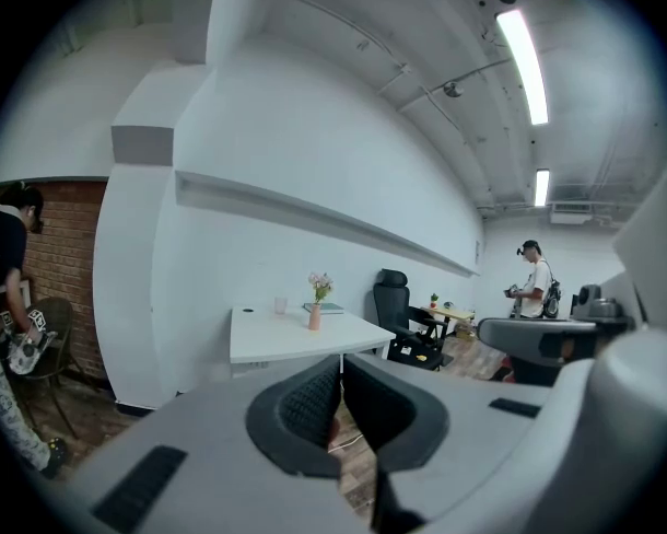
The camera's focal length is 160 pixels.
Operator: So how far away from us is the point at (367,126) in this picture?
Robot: 51.0 in.
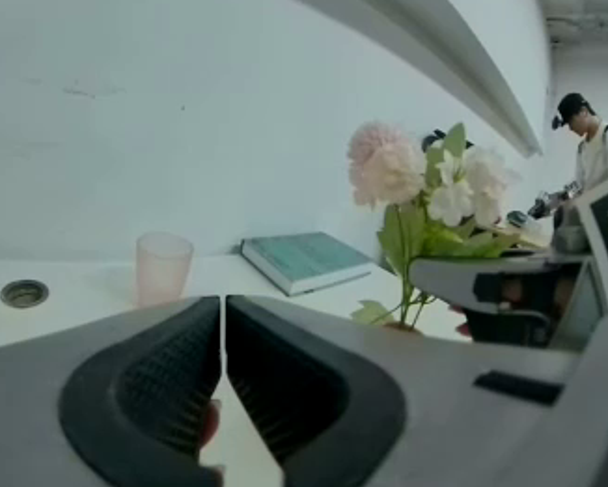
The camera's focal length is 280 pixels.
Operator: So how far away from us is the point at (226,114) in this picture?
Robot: 18.4 in.
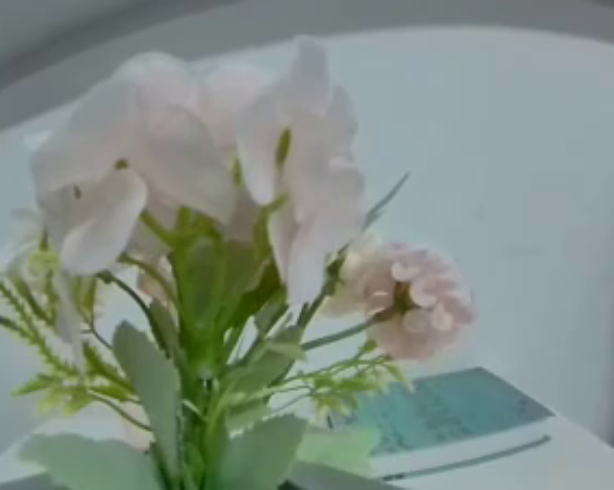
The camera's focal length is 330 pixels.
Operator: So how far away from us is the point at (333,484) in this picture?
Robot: 2.9 in.
